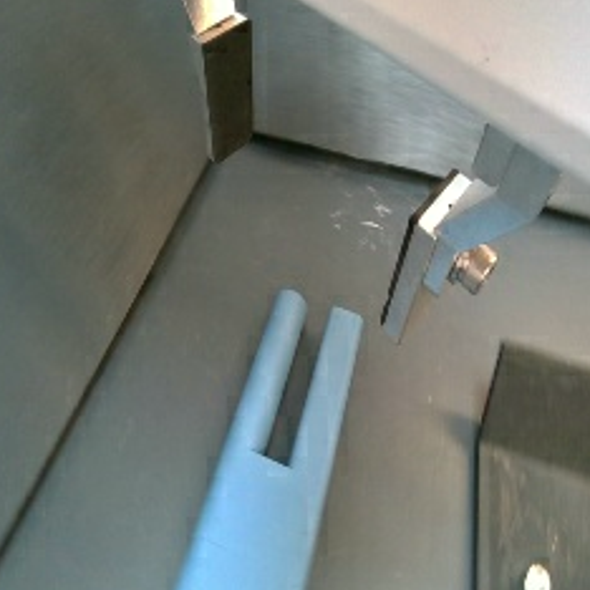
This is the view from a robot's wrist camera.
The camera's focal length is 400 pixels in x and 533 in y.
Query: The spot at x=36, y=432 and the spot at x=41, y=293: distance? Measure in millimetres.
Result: About 54 mm.
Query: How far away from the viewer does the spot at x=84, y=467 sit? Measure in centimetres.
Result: About 19.9 cm.
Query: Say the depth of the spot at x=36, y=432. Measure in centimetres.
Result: About 19.1 cm.
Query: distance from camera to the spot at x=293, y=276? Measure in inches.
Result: About 10.3 in.
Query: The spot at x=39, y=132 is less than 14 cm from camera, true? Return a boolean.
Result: False
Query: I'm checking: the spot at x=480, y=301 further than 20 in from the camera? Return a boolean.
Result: False
